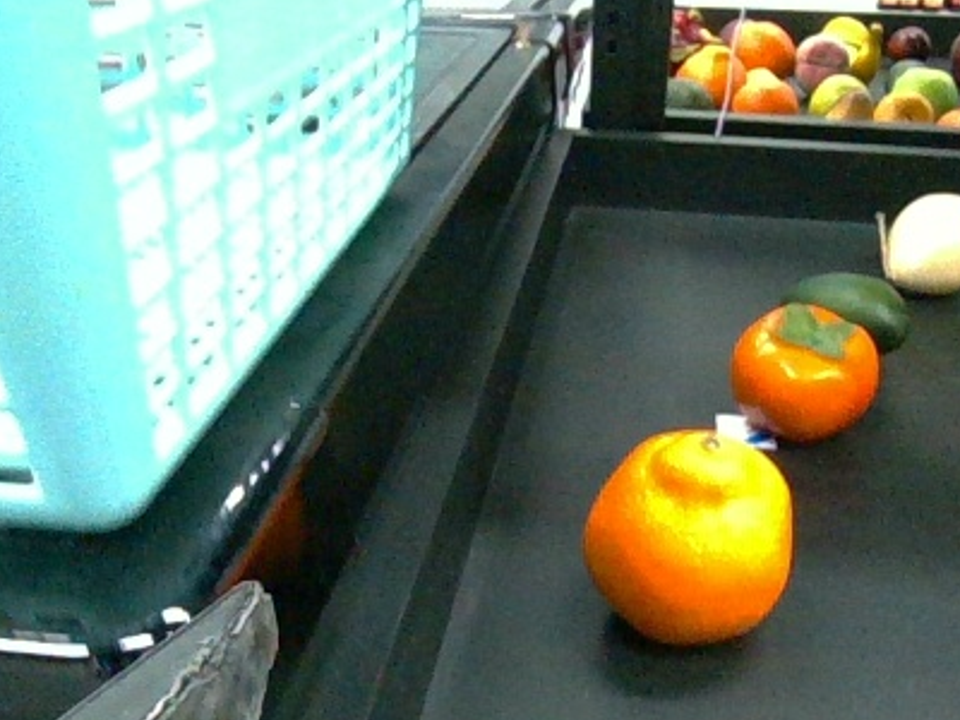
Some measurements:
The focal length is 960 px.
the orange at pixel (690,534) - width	0.095 metres.
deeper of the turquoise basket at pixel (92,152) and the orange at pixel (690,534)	The orange.
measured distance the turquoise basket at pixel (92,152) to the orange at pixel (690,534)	0.290 metres.
